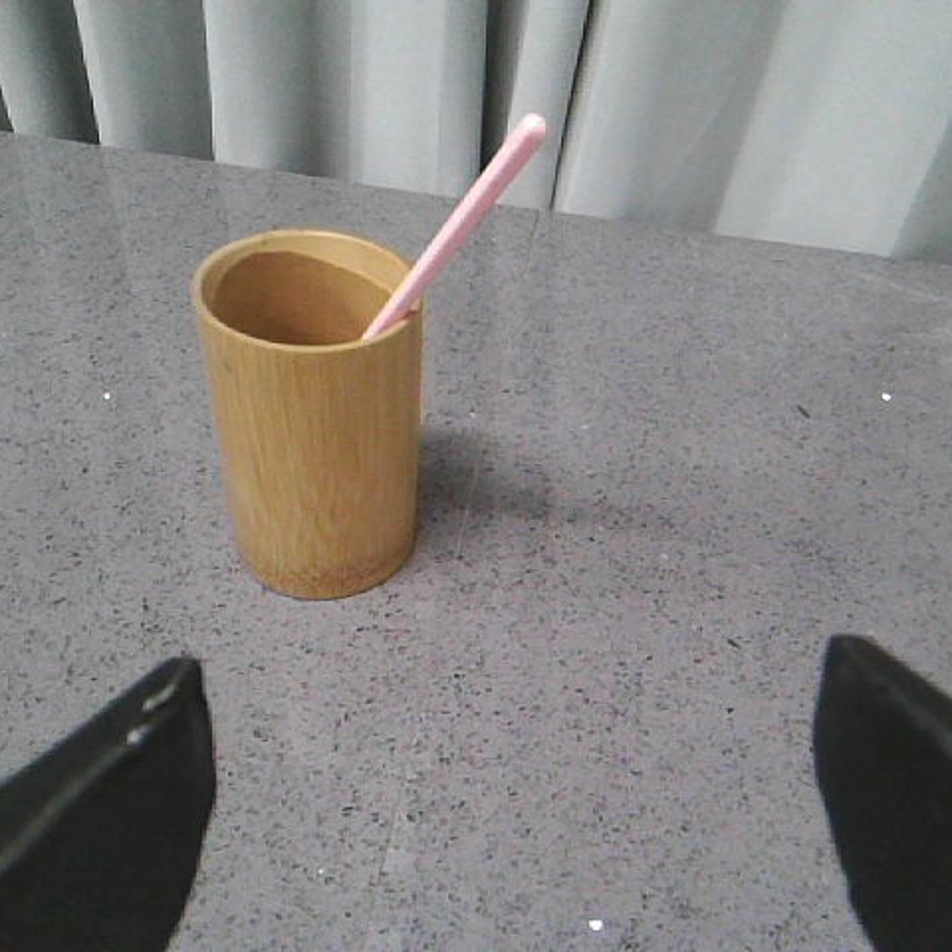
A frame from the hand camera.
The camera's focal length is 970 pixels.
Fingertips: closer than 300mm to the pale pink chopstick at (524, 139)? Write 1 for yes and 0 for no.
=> 1
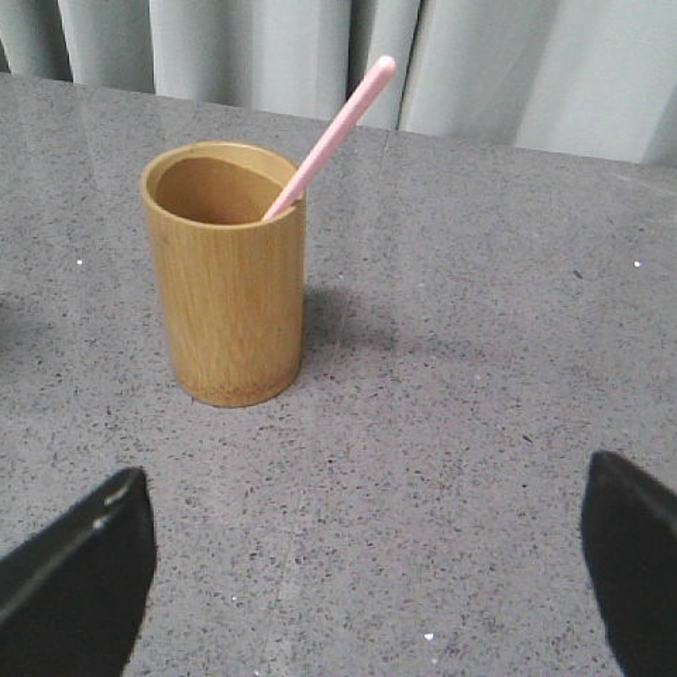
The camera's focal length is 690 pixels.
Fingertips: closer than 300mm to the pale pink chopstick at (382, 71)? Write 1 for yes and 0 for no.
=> 1
